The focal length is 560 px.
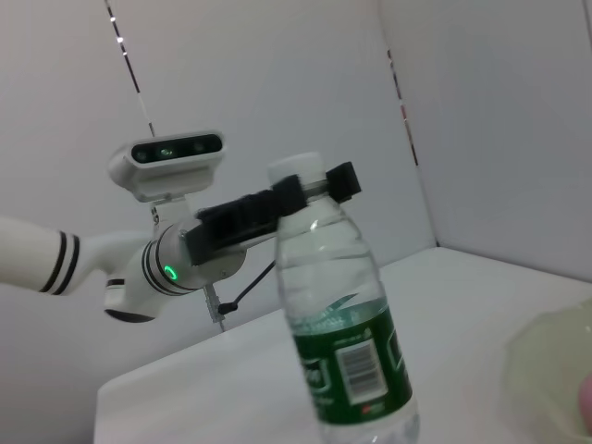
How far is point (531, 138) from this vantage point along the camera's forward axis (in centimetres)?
69.3

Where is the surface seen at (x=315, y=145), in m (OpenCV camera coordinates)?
(0.022, -0.127, 0.920)

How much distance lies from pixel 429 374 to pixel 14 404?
0.612 metres

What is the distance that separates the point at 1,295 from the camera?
80.1 cm

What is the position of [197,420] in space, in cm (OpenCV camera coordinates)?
(-11.9, 22.5, 64.2)

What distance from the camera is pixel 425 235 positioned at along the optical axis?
1008 millimetres

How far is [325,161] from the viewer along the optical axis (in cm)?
92.9

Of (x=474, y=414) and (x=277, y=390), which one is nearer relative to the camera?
(x=474, y=414)

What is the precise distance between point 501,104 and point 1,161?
677 millimetres

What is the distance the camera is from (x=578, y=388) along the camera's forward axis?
18.36 inches

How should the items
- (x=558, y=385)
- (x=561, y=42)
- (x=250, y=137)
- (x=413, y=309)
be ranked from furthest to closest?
(x=250, y=137) > (x=413, y=309) > (x=561, y=42) > (x=558, y=385)

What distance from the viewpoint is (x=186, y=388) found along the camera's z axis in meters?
0.734

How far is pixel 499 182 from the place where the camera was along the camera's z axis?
78.4 cm

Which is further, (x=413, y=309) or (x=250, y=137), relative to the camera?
(x=250, y=137)

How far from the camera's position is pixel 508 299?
70.8 centimetres

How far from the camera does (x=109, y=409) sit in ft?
2.435

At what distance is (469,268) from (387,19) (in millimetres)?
414

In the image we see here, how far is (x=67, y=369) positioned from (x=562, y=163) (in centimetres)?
73.7

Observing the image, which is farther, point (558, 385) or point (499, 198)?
point (499, 198)

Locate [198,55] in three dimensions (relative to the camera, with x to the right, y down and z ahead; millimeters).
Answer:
(-156, -252, 843)

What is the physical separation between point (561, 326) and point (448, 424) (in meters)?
0.134

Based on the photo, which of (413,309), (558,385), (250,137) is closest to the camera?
(558,385)

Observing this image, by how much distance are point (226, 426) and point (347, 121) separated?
20.84 inches
